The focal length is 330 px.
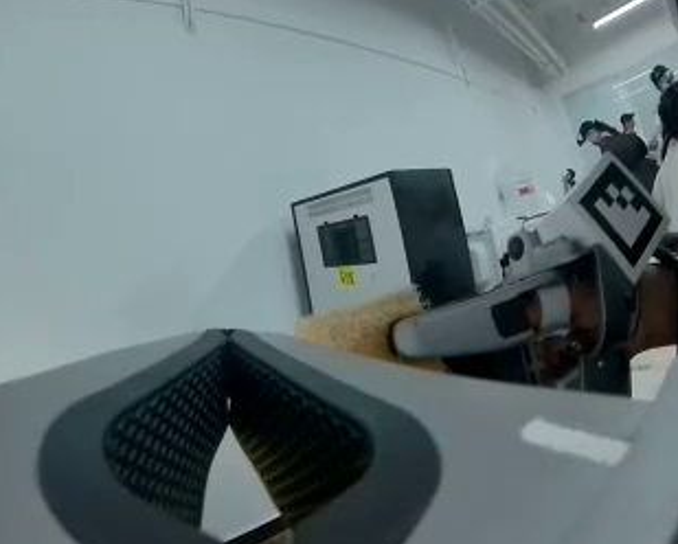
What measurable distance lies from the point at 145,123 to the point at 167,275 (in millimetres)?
513

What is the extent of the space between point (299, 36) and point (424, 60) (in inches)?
47.02

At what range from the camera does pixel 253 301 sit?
1.155 metres

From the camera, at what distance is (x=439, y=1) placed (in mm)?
2593

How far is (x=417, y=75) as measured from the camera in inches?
80.08

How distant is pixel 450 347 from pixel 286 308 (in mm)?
1070

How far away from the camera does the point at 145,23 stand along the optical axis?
825mm

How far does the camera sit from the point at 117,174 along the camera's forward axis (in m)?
0.813

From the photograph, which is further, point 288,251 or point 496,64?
point 496,64

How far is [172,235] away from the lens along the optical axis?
3.111 feet

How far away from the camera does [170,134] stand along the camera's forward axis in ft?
3.036

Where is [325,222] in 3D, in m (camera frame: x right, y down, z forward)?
(-0.038, -0.153, 1.057)

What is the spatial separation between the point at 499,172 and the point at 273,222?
7.459 feet

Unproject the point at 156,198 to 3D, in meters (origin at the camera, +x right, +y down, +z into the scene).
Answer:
(-0.560, -0.210, 0.907)

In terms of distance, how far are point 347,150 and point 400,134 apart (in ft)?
1.563

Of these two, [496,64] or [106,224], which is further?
[496,64]

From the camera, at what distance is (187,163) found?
97.4cm

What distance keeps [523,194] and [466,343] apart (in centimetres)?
289.8

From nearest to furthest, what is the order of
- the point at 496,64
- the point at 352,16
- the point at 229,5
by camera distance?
the point at 229,5
the point at 352,16
the point at 496,64

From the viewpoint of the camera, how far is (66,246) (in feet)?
2.383

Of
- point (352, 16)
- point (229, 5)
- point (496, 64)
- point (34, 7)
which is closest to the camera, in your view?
point (34, 7)

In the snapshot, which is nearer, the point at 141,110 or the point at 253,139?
the point at 141,110

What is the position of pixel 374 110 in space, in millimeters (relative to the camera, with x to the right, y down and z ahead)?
(226, -836, 1671)
